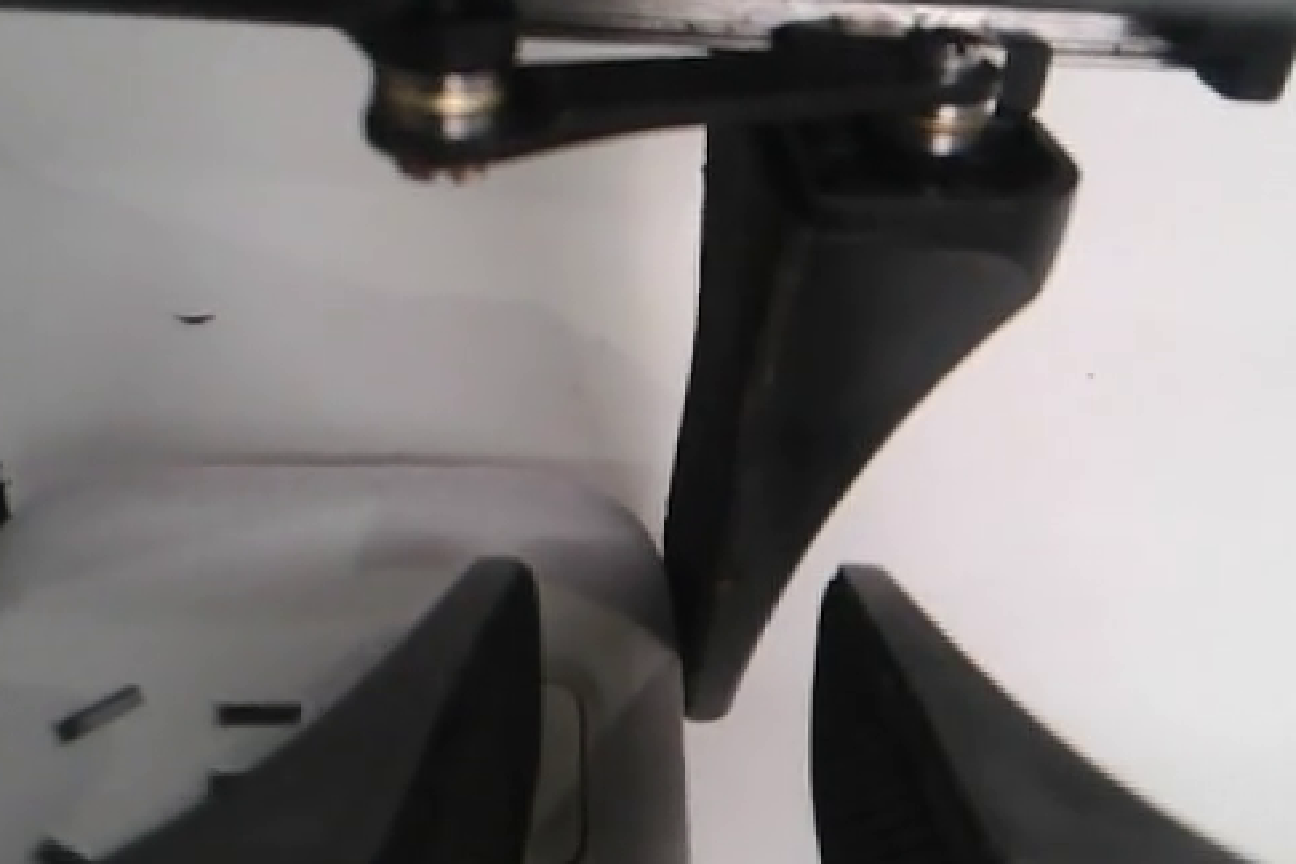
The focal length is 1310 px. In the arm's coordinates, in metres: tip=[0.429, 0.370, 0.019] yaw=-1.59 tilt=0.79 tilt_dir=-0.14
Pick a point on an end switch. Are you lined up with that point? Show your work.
End switch: pixel (558, 780)
Where the gripper would land if lowered straight down: (657, 750)
Offset right in the image ~ -0.010 m
Offset up in the image ~ -0.003 m
Image right, in the arm's axes = (cos(yaw), sin(yaw)) = (cos(-1.59), sin(-1.59)) = (-0.019, -1.000)
Image up, in the arm's axes = (-sin(yaw), cos(yaw)) = (1.000, -0.019)
Move = offset right * image right + offset up * image up = -0.010 * (-0.019, -1.000) + (-0.003) * (1.000, -0.019) = (-0.003, 0.010) m
Target = tip + move = (0.429, 0.370) + (-0.003, 0.010) = (0.426, 0.380) m
Length of the move = sqrt((-0.003)**2 + 0.010**2) = 0.010 m
Lined up (within 0.02 m)? 0.010 < 0.02, so yes
